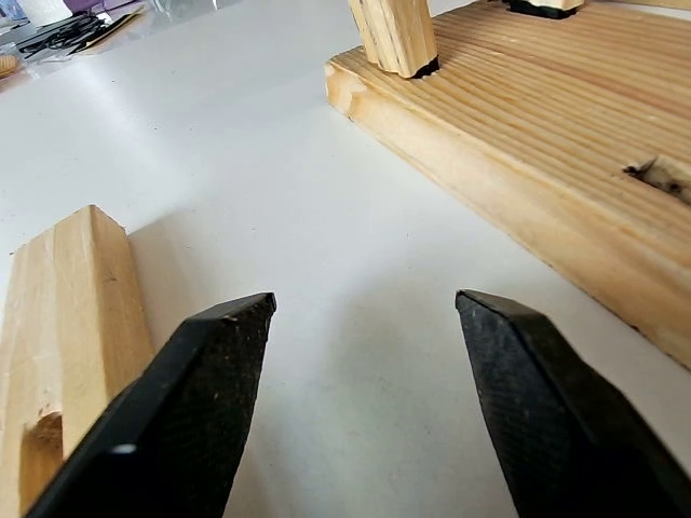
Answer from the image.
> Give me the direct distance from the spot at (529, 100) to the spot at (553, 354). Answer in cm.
It comes to 11.8 centimetres.
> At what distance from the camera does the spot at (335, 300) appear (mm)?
The spot at (335, 300) sits about 119 millimetres away.
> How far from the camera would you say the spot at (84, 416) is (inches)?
It's about 3.4 inches away.
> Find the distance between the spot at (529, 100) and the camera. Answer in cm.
Depth: 13.3 centimetres.
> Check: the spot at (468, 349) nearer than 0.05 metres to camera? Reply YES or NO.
NO
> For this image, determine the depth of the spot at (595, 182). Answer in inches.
I'd say 3.9 inches.
